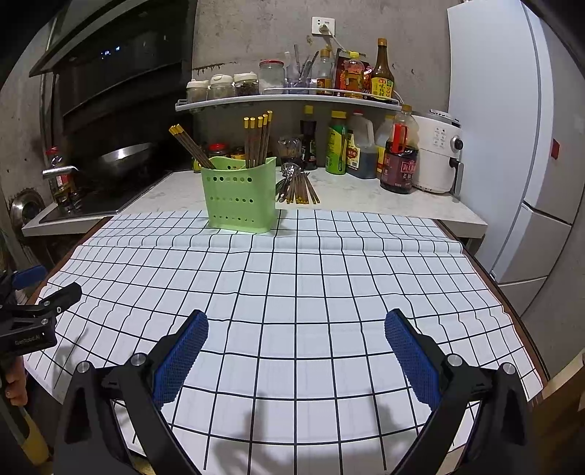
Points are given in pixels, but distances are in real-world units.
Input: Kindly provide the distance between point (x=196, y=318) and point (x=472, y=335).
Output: 13.0 inches.
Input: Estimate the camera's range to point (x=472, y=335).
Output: 8.8 inches.
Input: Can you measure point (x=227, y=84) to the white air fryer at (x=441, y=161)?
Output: 30.9 inches.
